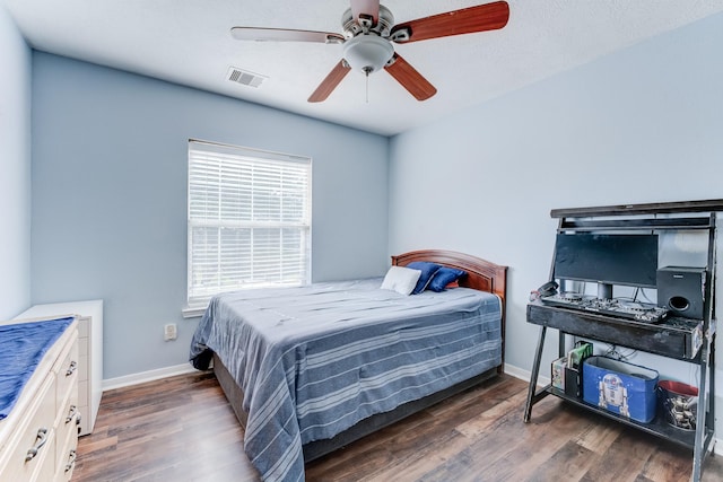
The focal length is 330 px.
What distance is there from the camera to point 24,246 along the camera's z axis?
2.19 m

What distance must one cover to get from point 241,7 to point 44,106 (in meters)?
1.69

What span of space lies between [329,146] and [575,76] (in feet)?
7.80

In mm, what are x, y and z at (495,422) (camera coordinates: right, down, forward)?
(890, 1209, 2164)

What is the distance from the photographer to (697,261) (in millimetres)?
1960

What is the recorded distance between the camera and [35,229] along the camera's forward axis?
232 centimetres

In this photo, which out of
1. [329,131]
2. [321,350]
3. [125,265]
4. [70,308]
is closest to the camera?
[321,350]

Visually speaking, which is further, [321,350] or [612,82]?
[612,82]

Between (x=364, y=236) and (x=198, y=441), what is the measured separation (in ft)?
8.74

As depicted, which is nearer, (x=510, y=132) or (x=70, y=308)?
(x=70, y=308)

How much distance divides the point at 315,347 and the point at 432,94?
1727 millimetres

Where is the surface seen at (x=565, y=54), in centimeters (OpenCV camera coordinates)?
(146, -133, 232)

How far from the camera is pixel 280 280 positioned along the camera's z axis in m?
3.50

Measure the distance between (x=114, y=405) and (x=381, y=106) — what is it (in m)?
3.32

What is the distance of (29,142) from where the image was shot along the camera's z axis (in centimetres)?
227

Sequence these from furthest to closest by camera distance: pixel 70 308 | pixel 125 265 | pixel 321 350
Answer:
pixel 125 265, pixel 70 308, pixel 321 350

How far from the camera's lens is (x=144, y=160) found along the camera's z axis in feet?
8.79

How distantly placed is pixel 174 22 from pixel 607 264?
124 inches

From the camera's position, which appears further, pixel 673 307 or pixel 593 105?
pixel 593 105

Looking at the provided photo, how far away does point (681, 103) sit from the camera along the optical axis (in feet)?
6.69

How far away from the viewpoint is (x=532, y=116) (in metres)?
2.80

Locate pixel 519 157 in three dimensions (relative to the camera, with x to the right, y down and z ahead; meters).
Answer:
(1.40, -0.74, 2.89)

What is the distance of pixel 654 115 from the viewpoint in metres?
2.15
